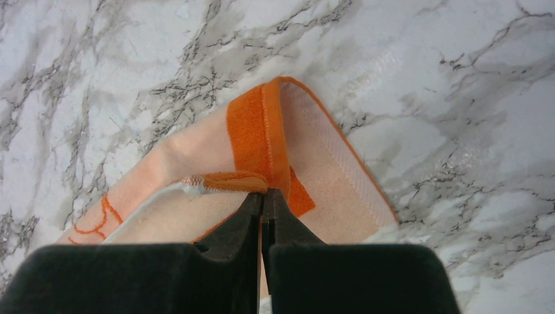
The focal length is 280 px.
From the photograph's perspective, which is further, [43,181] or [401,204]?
[43,181]

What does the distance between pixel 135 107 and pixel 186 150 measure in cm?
8.4

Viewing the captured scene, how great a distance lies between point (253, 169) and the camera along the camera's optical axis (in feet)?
0.772

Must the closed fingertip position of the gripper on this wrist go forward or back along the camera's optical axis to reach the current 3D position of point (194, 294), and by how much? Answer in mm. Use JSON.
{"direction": "back", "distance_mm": 112}

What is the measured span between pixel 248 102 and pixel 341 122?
7.8cm

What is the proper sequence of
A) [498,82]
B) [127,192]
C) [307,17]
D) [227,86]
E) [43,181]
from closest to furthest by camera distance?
[498,82]
[307,17]
[227,86]
[127,192]
[43,181]

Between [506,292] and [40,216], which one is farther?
[40,216]

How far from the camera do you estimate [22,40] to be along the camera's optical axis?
0.337 m

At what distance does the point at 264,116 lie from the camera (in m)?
0.227

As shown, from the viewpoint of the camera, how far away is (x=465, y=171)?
0.674 feet

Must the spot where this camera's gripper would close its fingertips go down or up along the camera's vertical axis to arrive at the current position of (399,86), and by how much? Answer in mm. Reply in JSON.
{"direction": "up", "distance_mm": 73}

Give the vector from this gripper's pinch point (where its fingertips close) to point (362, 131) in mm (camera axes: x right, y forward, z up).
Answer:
(73, 76, 40)

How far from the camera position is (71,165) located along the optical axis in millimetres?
340

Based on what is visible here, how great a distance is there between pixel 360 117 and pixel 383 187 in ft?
0.193

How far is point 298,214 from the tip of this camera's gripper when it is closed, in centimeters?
10.6

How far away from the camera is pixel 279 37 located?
0.236 m

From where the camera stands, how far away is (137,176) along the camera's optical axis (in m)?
0.295

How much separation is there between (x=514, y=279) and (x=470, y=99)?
136 millimetres

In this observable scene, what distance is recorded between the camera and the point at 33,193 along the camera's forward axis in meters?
0.371

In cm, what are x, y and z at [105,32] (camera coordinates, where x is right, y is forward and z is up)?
(-18.3, 29.5, 13.3)

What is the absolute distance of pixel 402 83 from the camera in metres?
0.211

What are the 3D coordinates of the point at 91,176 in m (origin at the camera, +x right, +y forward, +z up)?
(-0.222, 0.332, -0.021)

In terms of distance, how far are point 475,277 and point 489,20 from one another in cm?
18.5

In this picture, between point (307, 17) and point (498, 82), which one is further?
point (307, 17)

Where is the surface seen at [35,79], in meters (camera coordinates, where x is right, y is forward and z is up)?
(-0.297, 0.340, 0.097)

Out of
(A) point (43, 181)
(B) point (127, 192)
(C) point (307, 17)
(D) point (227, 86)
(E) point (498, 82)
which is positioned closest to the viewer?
(E) point (498, 82)

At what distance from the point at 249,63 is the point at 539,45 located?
0.676 ft
